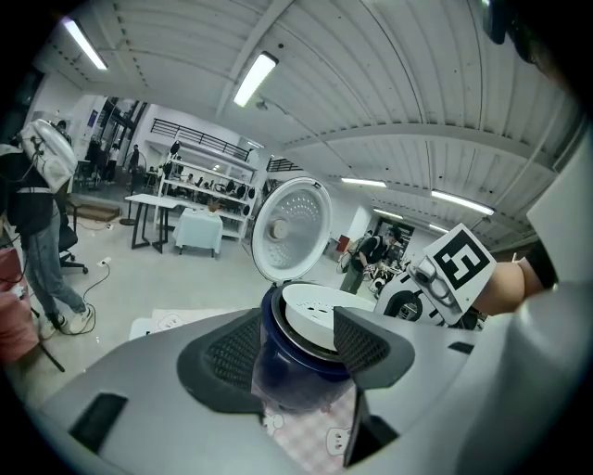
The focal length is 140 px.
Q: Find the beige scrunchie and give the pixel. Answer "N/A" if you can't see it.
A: N/A
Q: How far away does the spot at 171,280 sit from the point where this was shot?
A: 1.31 m
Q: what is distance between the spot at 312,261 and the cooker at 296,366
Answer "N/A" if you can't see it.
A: 0.30 m
